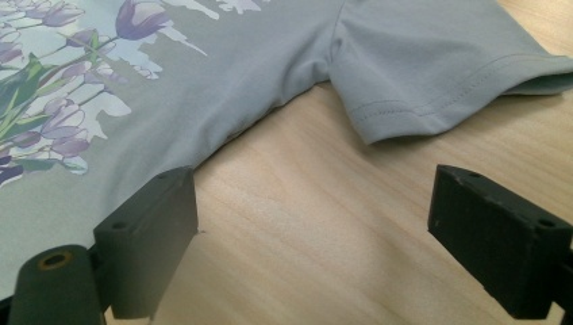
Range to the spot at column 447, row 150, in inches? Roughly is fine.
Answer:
6 inches
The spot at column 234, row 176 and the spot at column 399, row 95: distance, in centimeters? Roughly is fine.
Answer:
9 centimeters
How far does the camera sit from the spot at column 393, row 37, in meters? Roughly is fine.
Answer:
0.17 meters
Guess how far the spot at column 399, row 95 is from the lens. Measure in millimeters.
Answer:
142 millimeters
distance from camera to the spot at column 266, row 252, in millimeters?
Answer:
117 millimeters
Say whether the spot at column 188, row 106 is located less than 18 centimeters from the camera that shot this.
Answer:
yes
